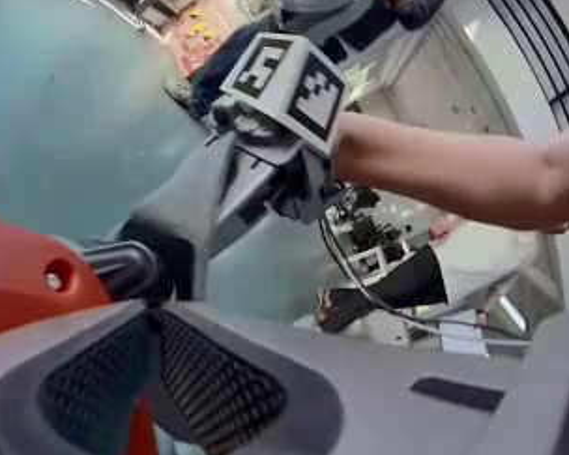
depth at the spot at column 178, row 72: 133.4 centimetres
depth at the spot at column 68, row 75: 56.7 centimetres
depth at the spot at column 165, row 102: 107.6 centimetres
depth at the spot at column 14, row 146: 38.0 centimetres
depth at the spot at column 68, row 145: 52.6 centimetres
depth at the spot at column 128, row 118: 79.0 centimetres
